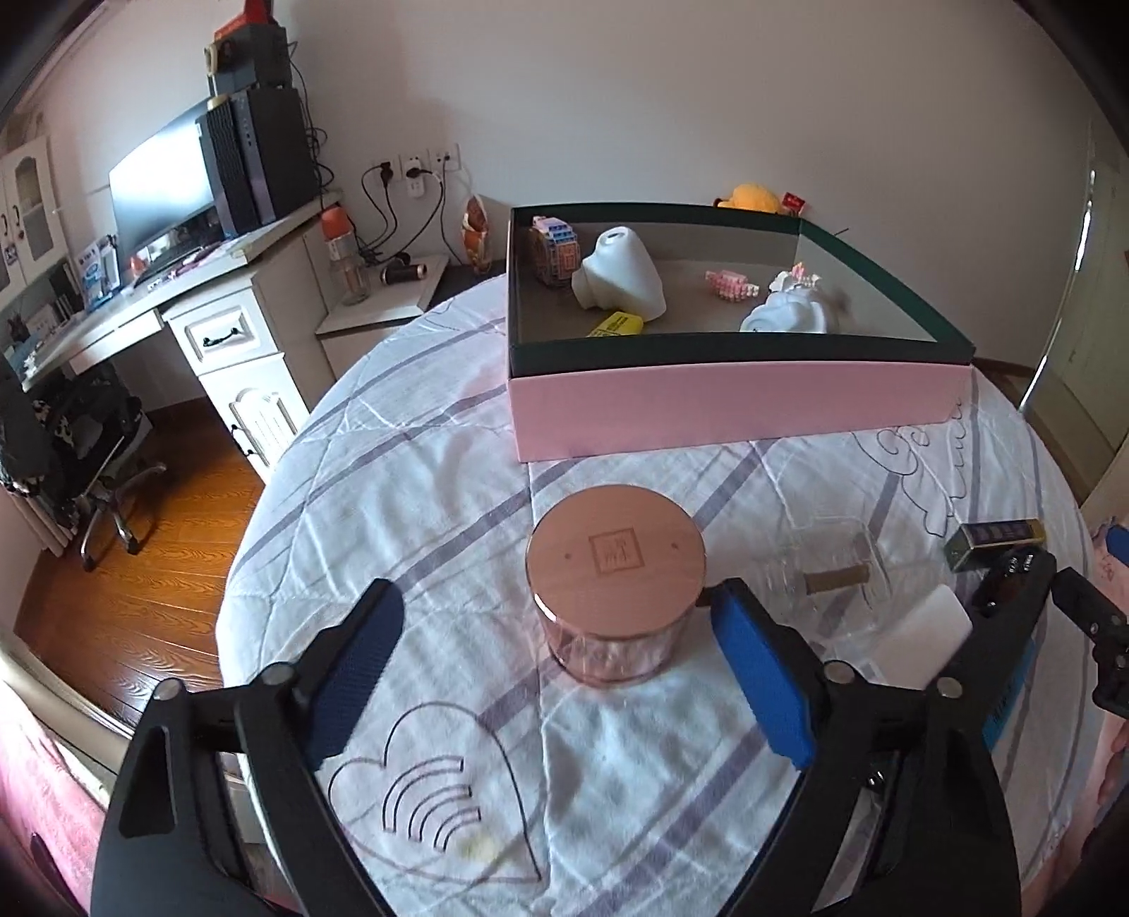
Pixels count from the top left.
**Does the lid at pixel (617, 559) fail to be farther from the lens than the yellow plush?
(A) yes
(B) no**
A

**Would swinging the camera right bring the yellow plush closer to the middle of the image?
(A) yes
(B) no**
A

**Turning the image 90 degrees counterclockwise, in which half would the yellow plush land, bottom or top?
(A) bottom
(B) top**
B

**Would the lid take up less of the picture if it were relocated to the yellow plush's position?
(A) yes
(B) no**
A

